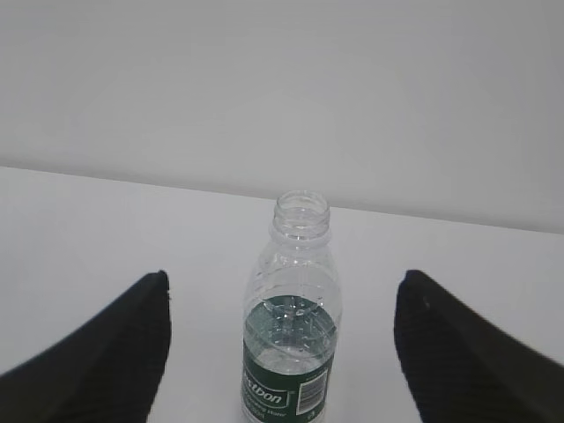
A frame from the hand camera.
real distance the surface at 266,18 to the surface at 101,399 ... 45.6 cm
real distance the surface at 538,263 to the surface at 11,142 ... 68.0 cm
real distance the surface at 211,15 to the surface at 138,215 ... 24.1 cm
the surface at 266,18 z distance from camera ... 47.1 cm
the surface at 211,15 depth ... 47.6 cm
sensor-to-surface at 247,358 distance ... 25.9 cm
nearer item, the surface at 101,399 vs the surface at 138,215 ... The surface at 101,399
